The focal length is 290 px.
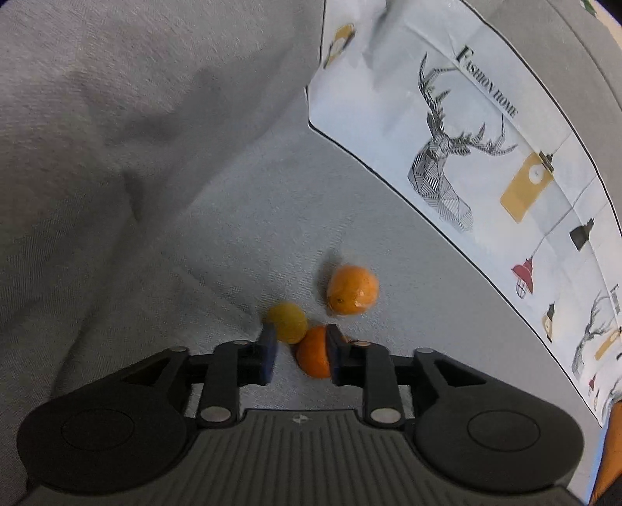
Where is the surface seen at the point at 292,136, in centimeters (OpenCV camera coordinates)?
(-1.1, -12.3, 27.0)

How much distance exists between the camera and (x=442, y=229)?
331mm

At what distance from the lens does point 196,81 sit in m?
0.112

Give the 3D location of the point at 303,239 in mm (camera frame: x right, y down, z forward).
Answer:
(0, -17, 239)

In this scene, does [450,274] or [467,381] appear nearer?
[467,381]

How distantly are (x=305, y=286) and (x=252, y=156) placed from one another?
4.77 inches

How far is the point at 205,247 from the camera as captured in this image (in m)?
0.201

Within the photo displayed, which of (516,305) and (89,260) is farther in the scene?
(516,305)

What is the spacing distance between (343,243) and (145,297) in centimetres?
16.8

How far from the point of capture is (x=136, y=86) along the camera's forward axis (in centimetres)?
8.3

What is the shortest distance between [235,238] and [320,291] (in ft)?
0.257

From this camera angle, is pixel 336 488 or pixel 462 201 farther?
pixel 462 201

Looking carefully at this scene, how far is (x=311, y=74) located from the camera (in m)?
0.228

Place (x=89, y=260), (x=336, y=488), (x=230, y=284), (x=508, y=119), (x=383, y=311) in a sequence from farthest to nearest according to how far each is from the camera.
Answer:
1. (x=508, y=119)
2. (x=383, y=311)
3. (x=230, y=284)
4. (x=89, y=260)
5. (x=336, y=488)

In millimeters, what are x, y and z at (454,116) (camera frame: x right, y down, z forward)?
(213, -202, 331)

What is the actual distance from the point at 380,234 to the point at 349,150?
0.334 feet

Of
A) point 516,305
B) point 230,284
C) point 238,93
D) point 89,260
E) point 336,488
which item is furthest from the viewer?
point 516,305

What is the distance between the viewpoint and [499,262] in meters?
0.367

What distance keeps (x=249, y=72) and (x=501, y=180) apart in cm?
38.7

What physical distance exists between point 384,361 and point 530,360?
442mm

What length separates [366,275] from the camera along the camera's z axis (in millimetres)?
213

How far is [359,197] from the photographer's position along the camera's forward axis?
285 millimetres

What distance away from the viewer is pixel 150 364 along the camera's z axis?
7.8 centimetres
